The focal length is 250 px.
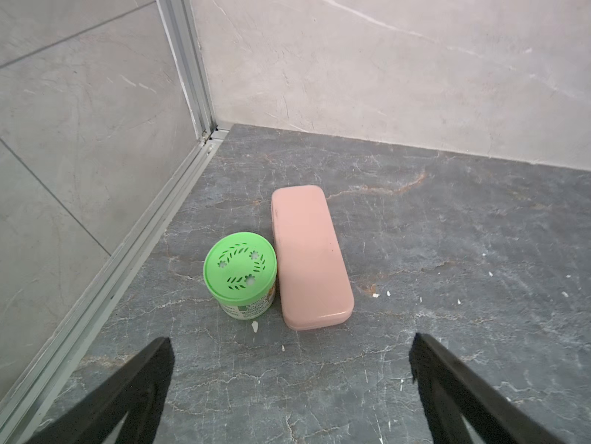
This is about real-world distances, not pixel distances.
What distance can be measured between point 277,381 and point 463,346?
0.582ft

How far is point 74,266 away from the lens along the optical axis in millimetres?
294

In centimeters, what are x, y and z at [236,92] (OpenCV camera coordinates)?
(-10.7, -22.2, 44.5)

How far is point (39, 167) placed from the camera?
24.4 centimetres

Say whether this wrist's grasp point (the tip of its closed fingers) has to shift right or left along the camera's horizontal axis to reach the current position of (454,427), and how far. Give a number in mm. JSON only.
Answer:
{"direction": "right", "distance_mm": 52}

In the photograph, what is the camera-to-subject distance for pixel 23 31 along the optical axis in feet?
0.702

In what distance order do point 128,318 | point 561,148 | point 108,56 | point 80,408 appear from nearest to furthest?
point 80,408
point 128,318
point 108,56
point 561,148

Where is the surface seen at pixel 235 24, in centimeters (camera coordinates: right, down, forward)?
(-9.3, -28.7, 37.5)

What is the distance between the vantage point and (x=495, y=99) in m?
0.370

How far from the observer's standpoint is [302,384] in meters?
0.220

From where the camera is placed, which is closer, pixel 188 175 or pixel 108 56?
pixel 108 56

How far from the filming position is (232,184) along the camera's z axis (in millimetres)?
372

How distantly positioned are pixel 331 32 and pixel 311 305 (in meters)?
0.356

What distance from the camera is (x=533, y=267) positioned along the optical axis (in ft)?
0.965

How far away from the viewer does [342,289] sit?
24.2cm

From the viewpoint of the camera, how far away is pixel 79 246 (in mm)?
297

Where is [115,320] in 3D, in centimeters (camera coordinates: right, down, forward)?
(-18.2, 9.3, 24.9)

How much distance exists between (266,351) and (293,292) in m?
0.057

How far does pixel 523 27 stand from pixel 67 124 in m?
0.557

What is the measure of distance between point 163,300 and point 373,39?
0.420 m

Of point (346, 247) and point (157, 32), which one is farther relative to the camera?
point (157, 32)

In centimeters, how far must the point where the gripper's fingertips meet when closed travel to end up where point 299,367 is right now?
15.1

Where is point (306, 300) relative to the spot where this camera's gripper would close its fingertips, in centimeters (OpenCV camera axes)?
(1.2, 2.1, 13.8)

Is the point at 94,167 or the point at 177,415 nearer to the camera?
the point at 177,415

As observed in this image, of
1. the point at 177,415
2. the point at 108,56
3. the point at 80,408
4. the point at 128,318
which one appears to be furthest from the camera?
the point at 108,56

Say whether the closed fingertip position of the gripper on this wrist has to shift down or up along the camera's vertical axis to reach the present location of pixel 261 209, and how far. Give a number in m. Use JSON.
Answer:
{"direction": "up", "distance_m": 0.064}

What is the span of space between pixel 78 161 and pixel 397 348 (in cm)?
39.1
